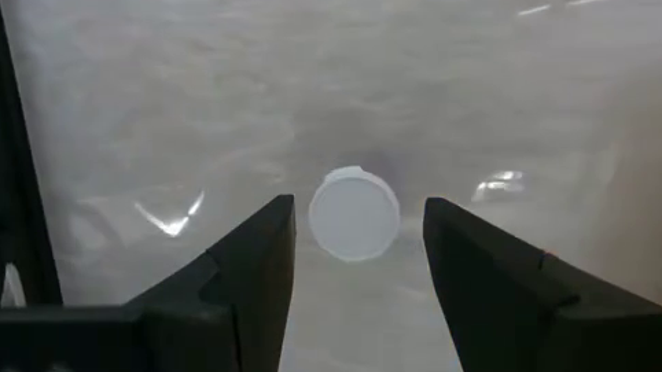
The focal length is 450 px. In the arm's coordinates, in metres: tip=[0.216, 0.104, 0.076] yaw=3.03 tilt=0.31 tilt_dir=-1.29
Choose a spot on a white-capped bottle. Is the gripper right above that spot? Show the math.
White-capped bottle: pixel (352, 213)
Where the gripper would land: (365, 194)
Offset right in the image: about -0.004 m
Offset up in the image: about -0.006 m
Image right, in the arm's axes = (cos(yaw), sin(yaw)) = (cos(3.03), sin(3.03)) = (-0.994, 0.111)
Image up, in the arm's axes = (-sin(yaw), cos(yaw)) = (-0.111, -0.994)
Move = offset right * image right + offset up * image up = -0.004 * (-0.994, 0.111) + (-0.006) * (-0.111, -0.994) = (0.005, 0.006) m
New position = tip + move = (0.216, 0.104) + (0.005, 0.006) = (0.221, 0.110) m
Distance to move = sqrt(0.005^2 + 0.006^2) = 0.008 m
Lined up (within 0.02 m)? 0.008 < 0.02, so yes
